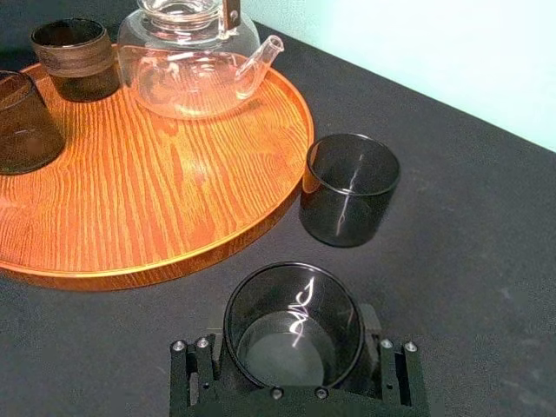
ok so the point at (248, 223) and the point at (456, 390), which one is further away from the camera in this shot
Return JSON.

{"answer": "point at (248, 223)"}

How much more distant than the point at (158, 367) is the tray at pixel (175, 200), in inches? Return JSON.

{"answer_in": 3.2}

Guess how far the point at (420, 172) is from the lens. Measure in inches. Return JSON.

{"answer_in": 12.4}

Tell me the distance from the viewpoint to the point at (80, 232). Measure in inches. Return JSON.

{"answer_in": 9.9}

Compute the depth of the point at (212, 258) in camera coordinates. Measure in inches. Return JSON.

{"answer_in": 9.3}

Estimate depth: the point at (396, 255). Measure in inches. Return JSON.

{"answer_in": 10.0}

